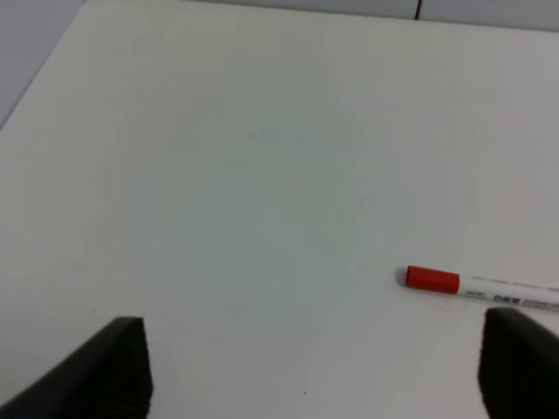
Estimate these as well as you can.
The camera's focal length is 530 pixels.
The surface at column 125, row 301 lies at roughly 39.4 centimeters from the camera.
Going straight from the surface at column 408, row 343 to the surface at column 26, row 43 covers 45.6 centimeters.
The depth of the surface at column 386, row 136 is 52.1 centimeters.
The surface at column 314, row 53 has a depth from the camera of 59.7 centimeters.
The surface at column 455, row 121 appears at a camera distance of 54.1 centimeters.
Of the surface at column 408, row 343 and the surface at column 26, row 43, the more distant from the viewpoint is the surface at column 26, row 43.
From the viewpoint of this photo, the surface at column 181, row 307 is 39.3 centimeters away.
